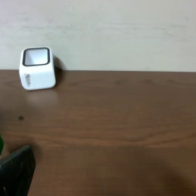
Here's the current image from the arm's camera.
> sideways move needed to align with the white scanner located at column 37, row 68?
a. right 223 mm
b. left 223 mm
b.
